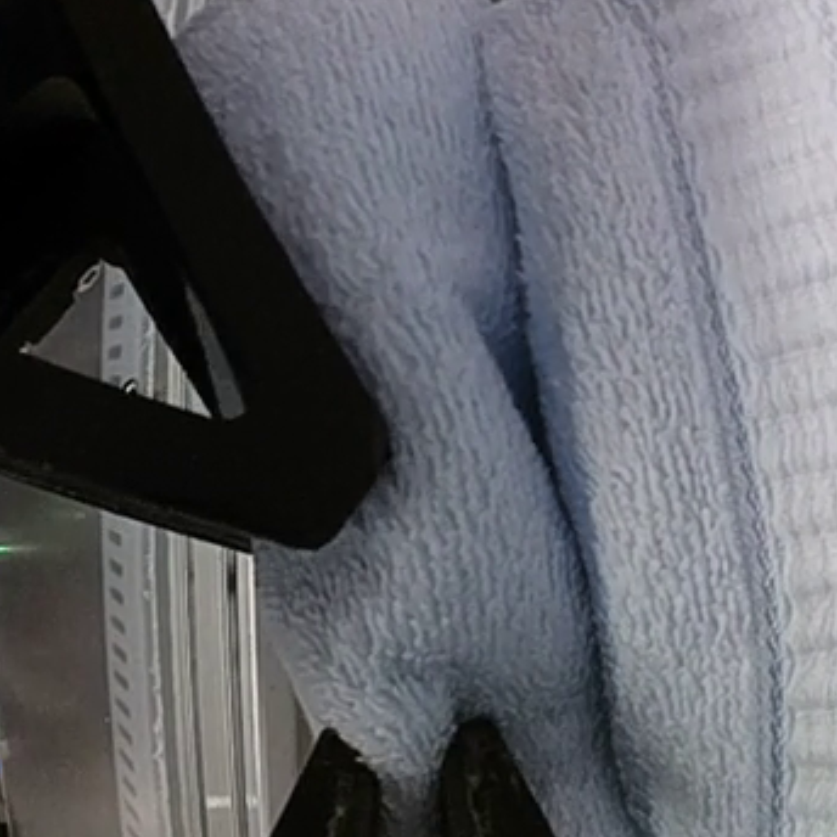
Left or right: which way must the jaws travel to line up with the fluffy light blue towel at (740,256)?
right
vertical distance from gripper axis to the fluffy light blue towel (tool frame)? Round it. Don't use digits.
six centimetres up
